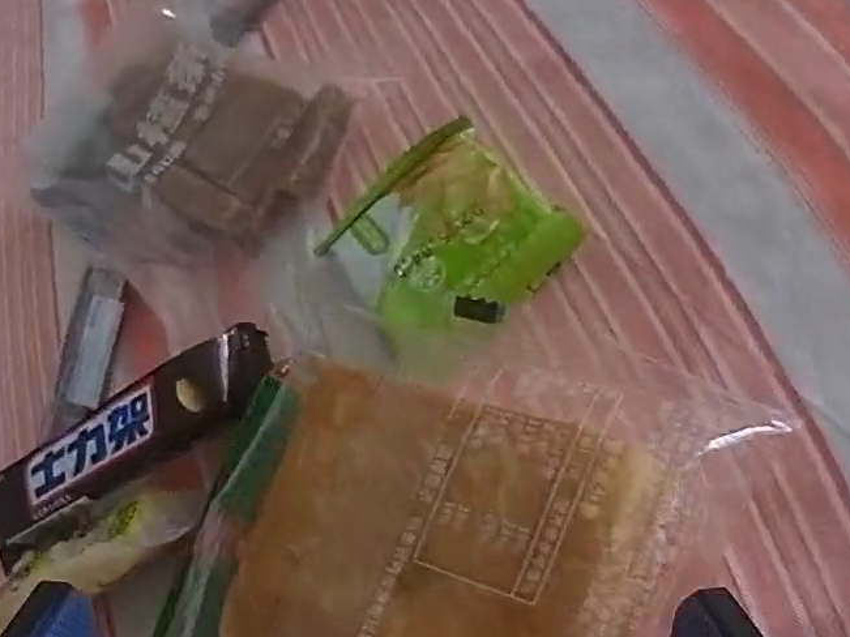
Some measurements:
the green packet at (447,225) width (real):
5 centimeters.
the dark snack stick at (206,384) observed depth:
20 centimeters.
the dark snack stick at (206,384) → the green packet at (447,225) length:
7 centimeters.
